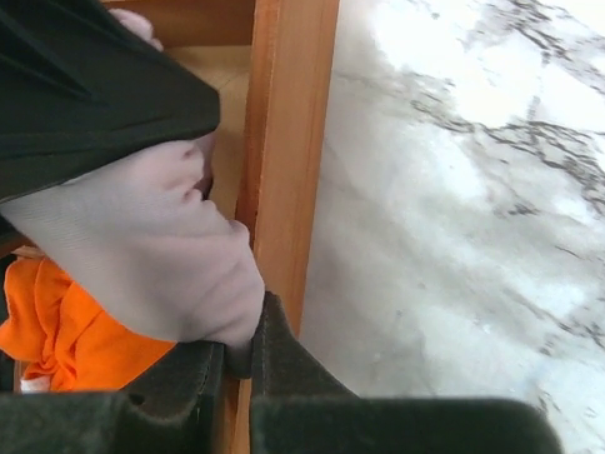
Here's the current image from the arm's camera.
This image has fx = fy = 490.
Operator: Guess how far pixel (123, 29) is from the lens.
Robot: 10.5 centimetres
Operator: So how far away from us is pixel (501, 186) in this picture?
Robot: 15.7 centimetres
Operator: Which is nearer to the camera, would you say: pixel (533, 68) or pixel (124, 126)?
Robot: pixel (124, 126)
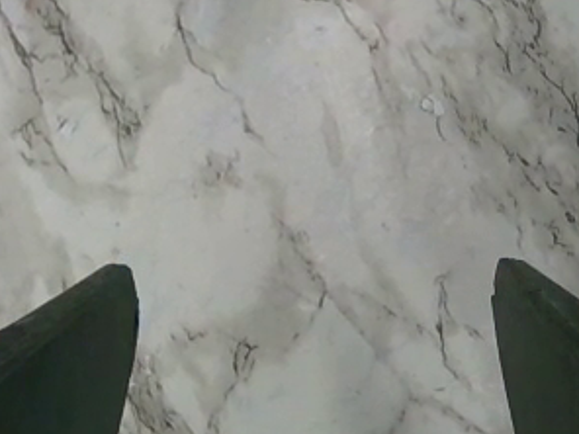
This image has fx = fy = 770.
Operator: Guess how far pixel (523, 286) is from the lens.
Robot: 12.4 centimetres
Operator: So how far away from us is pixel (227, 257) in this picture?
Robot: 25.6 centimetres
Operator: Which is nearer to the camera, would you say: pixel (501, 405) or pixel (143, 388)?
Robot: pixel (501, 405)
